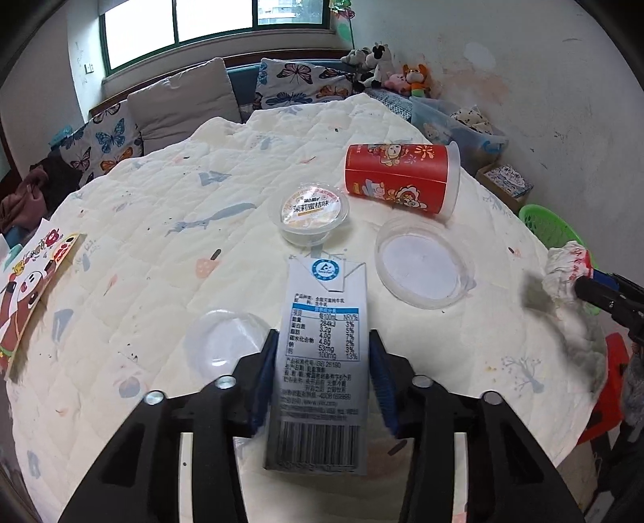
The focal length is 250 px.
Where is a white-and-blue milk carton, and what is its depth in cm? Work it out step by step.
Position in the image: (322, 358)
Edges: (275, 363), (369, 367)
Span in the image = √((369 - 275)² + (367 - 363)²) = 94 px
True span ≈ 4.0 cm
Distance from the camera = focal length × true span / span in the image = 250 × 4.0 / 94 = 10.6 cm
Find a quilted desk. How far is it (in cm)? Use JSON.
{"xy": [161, 241], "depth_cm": 22.7}
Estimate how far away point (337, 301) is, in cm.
12.0
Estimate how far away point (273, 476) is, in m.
0.12
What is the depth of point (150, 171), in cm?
32.0
